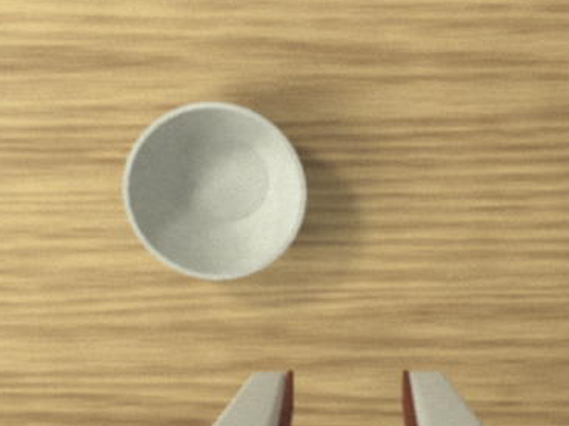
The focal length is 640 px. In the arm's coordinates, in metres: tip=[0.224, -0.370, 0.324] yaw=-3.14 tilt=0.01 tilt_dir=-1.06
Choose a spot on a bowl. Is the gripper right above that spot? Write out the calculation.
Bowl: pixel (214, 191)
Spot straight below the gripper: (351, 142)
Gap right in the picture ≈ -0.080 m
Gap up in the picture ≈ -0.029 m
Picture right, in the arm's axes = (cos(yaw), sin(yaw)) = (cos(-3.14), sin(-3.14)) = (-1.000, -0.002)
Picture up, in the arm's axes = (-sin(yaw), cos(yaw)) = (0.002, -1.000)
Move = gap right × picture right + gap up × picture up = -0.080 × (-1.000, -0.002) + (-0.029) × (0.002, -1.000) = (0.080, 0.029) m
Goal = tip + move = (0.224, -0.370) + (0.080, 0.029) = (0.304, -0.341) m
Distance to move = √(0.080² + 0.029²) = 0.085 m
Lined up (within 0.02 m)? 0.085 ≥ 0.02, so no
